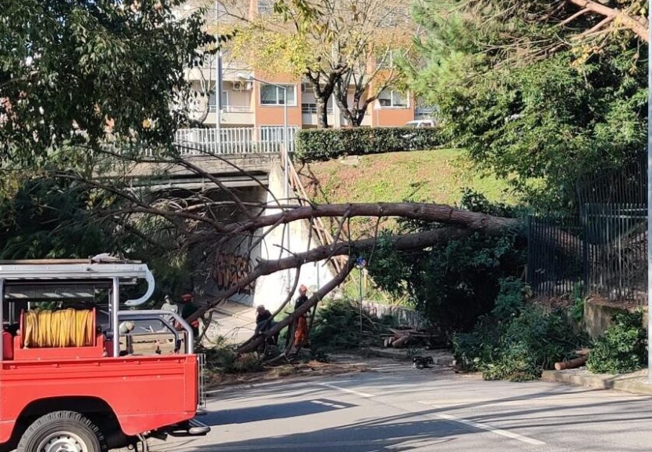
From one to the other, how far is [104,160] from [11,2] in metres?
7.98

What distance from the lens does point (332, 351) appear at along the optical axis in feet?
75.4

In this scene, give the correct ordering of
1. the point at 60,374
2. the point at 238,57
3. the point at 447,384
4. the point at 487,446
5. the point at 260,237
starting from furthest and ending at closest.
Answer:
the point at 238,57 > the point at 260,237 > the point at 447,384 > the point at 487,446 > the point at 60,374

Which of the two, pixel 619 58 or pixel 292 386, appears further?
pixel 619 58

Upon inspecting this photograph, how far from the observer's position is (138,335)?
33.3 feet

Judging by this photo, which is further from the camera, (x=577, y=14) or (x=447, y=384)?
(x=577, y=14)

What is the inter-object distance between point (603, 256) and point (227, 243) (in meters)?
7.89

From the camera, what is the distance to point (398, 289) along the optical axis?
22.2 m

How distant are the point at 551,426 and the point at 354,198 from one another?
82.4 ft

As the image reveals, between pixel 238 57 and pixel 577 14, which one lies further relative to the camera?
pixel 238 57

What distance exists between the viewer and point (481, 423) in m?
11.7

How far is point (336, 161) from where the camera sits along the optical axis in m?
39.7

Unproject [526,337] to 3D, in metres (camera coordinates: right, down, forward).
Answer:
(3.90, 2.16, 17.73)

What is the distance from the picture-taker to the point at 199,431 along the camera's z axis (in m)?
8.95

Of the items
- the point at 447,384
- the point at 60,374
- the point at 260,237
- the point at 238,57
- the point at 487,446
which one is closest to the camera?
the point at 60,374

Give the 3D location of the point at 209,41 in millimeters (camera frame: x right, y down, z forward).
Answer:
(-1608, -2559, 12610)

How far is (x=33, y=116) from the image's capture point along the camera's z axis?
1124 cm

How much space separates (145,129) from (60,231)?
20.1 feet

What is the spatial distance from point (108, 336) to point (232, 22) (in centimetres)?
3995

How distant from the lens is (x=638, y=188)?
18.7 m

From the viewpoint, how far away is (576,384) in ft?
53.1

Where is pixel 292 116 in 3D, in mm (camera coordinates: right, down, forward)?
(-2429, -7872, 65547)

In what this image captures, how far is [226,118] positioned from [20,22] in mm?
54606
